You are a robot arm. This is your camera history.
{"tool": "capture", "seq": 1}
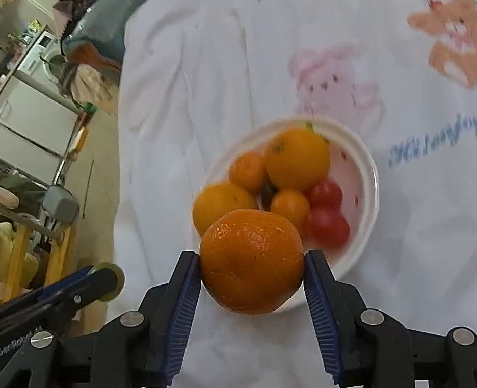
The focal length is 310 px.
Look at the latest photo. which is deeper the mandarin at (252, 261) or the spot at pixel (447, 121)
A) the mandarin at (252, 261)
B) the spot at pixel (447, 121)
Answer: B
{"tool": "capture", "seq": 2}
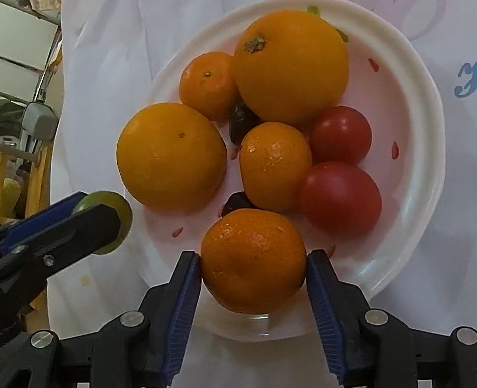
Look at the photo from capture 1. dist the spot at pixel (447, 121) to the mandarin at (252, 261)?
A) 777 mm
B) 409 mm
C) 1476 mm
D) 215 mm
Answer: D
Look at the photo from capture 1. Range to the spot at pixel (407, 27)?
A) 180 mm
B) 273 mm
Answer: B
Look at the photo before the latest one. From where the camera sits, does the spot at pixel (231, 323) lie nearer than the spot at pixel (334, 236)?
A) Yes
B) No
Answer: B
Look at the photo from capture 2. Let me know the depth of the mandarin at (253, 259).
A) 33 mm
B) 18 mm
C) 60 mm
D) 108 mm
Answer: D
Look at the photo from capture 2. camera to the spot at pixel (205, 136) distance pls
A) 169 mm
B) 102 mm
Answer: A
